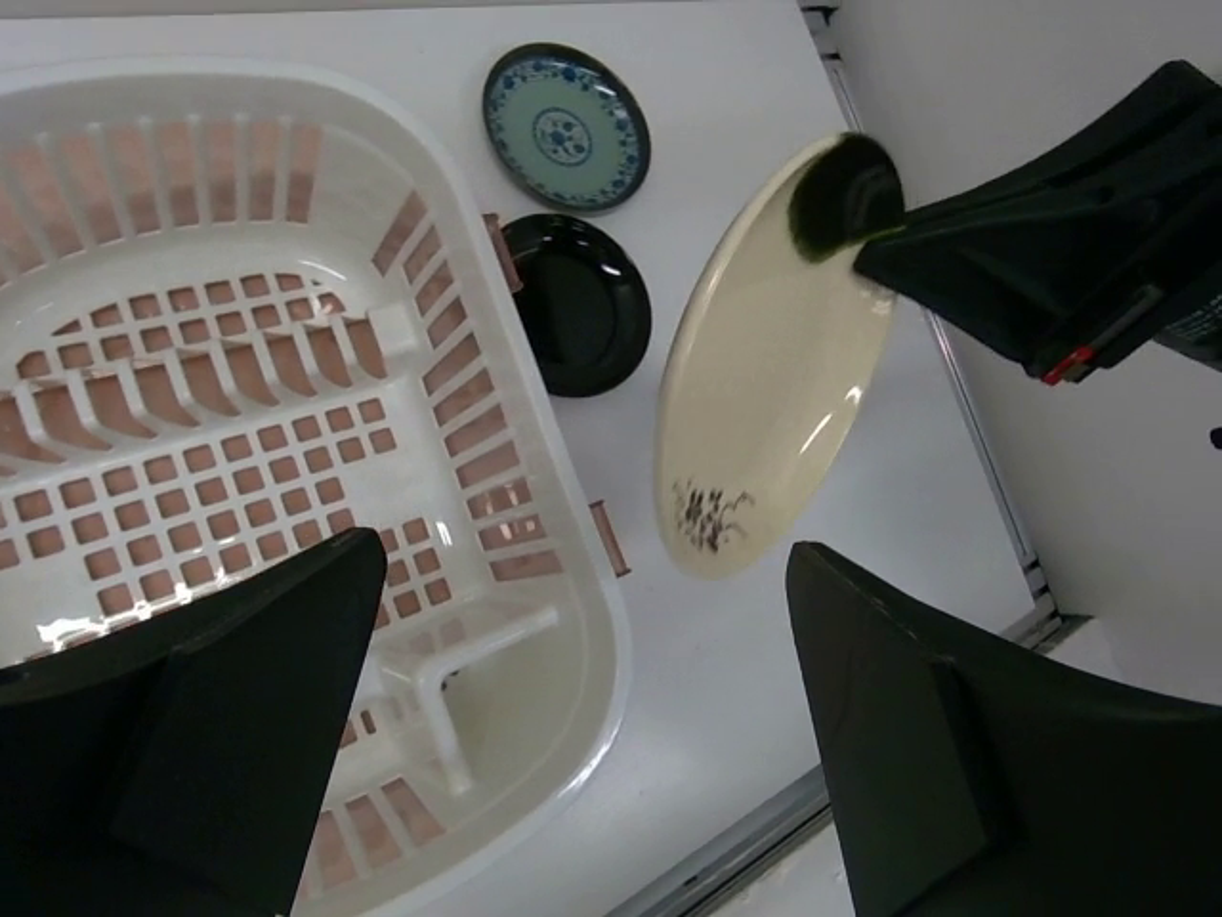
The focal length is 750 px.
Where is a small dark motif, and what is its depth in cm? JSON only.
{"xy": [707, 524], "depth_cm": 25.6}
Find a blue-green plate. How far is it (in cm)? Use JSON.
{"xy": [566, 128], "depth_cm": 63.2}
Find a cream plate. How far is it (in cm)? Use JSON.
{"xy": [783, 333], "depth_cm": 26.2}
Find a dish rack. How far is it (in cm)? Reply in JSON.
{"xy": [264, 352], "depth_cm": 44.5}
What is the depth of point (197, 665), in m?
0.086
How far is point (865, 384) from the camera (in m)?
0.298
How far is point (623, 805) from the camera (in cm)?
55.0
